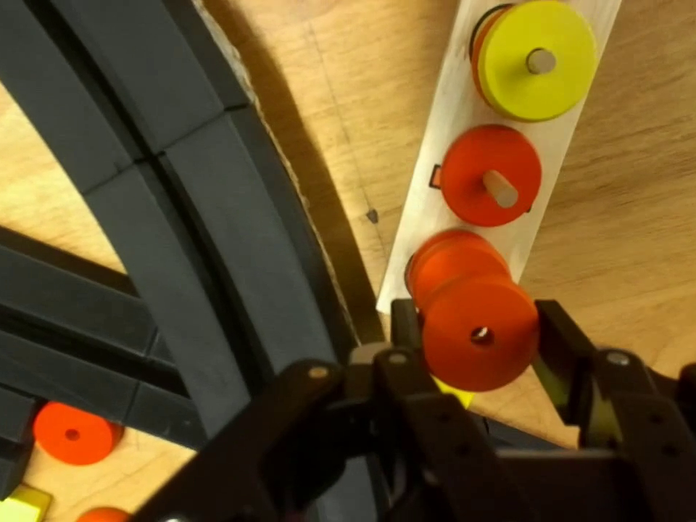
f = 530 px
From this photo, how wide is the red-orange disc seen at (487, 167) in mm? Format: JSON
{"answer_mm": 37}
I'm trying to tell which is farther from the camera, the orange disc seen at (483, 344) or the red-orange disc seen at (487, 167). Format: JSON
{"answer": "red-orange disc"}
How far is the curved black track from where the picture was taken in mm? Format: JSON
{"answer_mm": 170}
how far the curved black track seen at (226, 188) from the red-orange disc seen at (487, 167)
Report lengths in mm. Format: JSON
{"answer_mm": 91}
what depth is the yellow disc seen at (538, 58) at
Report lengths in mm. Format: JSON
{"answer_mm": 165}
